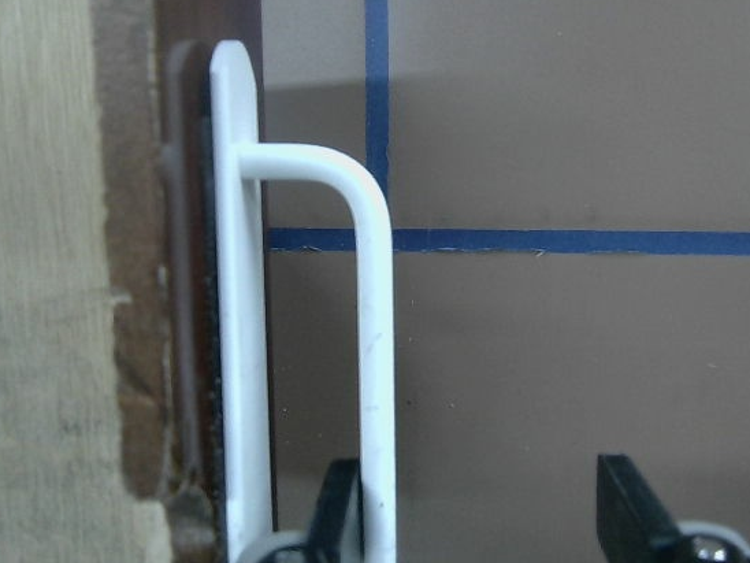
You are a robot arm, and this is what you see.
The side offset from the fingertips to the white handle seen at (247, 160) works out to 5.4 centimetres to the left.
